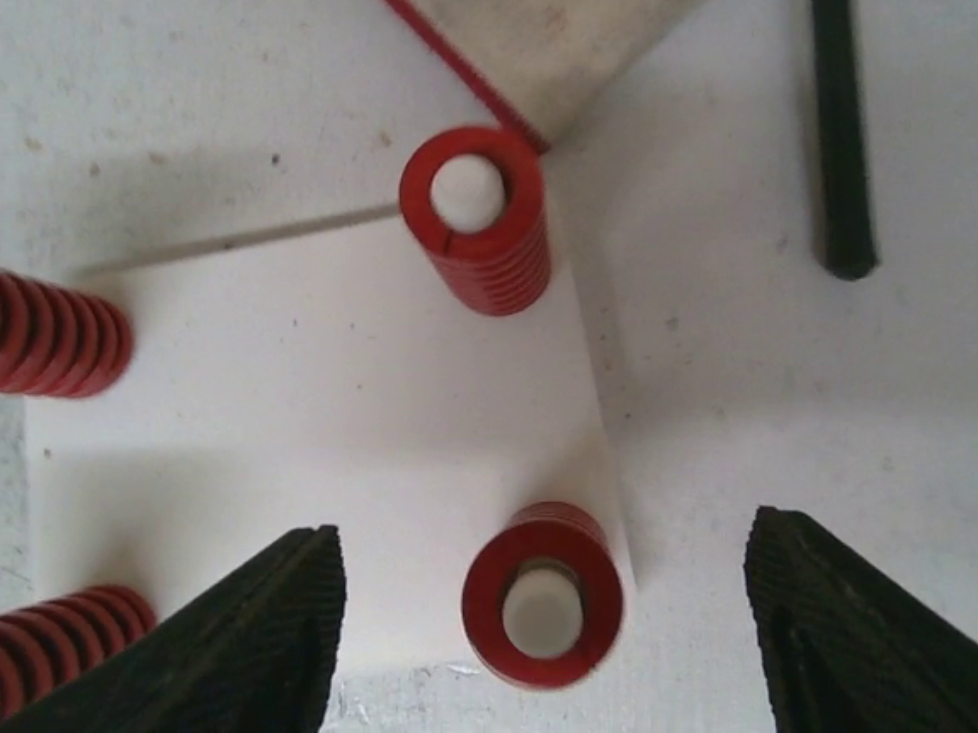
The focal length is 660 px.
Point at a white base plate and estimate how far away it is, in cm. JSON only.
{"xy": [308, 383], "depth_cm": 18.6}
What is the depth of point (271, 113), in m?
0.210
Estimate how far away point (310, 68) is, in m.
0.212
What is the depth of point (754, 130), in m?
0.201
